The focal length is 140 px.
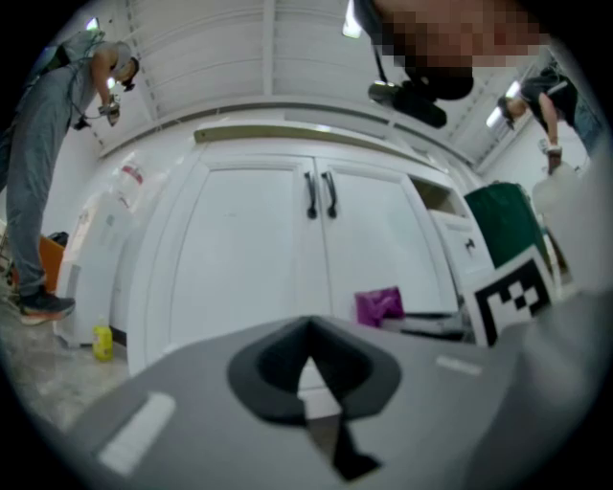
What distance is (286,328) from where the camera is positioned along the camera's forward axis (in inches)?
3.36

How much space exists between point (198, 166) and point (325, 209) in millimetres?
316

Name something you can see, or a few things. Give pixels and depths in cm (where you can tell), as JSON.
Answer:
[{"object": "cloth", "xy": [380, 307], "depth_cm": 15.5}, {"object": "small yellow bottle", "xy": [102, 340]}]

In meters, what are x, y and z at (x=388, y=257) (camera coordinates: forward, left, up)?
(0.240, -0.145, -0.023)

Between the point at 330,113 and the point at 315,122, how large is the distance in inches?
10.02

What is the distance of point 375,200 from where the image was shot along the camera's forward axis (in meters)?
0.296

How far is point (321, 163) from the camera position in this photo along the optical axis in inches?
12.44

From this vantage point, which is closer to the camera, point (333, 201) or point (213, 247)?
point (213, 247)

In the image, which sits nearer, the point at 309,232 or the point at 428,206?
the point at 309,232

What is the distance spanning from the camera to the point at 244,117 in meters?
1.387

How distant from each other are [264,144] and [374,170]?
0.963 ft

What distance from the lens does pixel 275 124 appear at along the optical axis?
0.318m

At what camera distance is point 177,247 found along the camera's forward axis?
19.2cm

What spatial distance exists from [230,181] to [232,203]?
6.4 centimetres

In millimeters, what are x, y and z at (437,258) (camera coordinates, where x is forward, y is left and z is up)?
(252, -282, -30)

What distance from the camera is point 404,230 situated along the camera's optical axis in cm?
27.4

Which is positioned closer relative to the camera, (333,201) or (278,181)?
(333,201)

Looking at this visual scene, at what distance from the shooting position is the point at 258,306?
0.592ft
